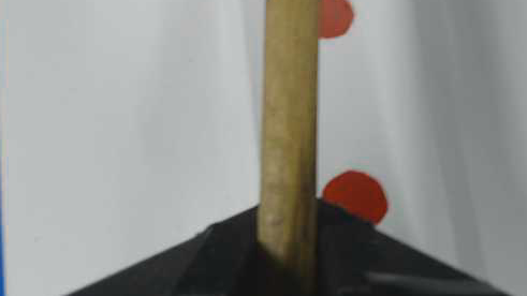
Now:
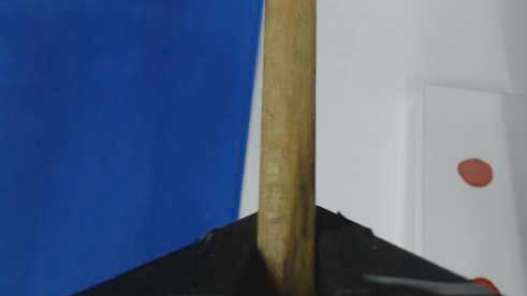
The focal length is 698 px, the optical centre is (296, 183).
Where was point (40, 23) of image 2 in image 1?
out of view
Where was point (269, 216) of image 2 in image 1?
moved
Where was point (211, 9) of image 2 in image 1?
out of view
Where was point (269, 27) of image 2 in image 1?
moved
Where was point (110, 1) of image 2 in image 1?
out of view
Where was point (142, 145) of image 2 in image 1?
out of view
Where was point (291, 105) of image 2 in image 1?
moved
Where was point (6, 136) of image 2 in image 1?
out of view
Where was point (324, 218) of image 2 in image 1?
on the gripper
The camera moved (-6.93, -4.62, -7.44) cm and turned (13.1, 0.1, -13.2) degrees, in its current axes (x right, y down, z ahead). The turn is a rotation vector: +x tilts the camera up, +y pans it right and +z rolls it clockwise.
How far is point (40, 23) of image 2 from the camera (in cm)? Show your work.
Same point in image 1: out of view, so can't triangulate
Depth: about 37.5 cm
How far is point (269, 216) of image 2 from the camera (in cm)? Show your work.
Same point in image 1: it moved, so can't triangulate
Depth: about 12.0 cm
